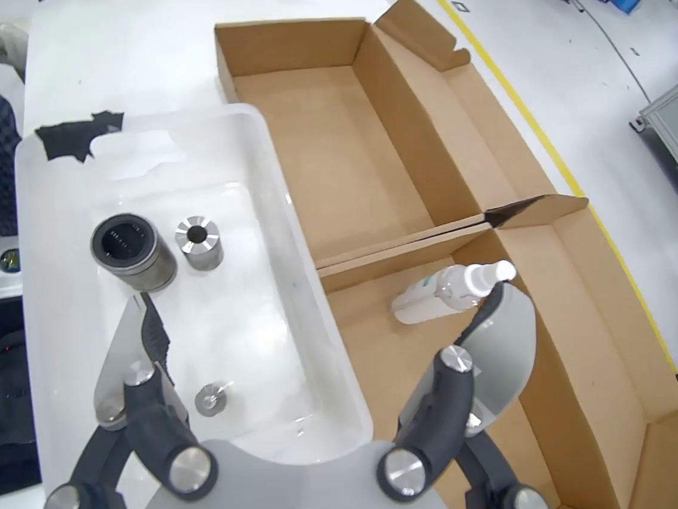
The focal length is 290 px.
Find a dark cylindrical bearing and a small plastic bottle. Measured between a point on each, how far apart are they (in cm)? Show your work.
Dark cylindrical bearing: at (126, 244), depth ≈ 25.7 cm
Small plastic bottle: at (452, 290), depth ≈ 22.6 cm
Gap in the image plane ≈ 28.2 cm
Depth gap = 25.7 − 22.6 = 3.1 cm
Distance = √(gap in the image plane² + depth gap²) = √(28.2² + 3.1²) = 28.4 cm
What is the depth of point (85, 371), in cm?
25.0
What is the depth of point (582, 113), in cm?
167.0
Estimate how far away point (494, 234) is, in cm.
29.8
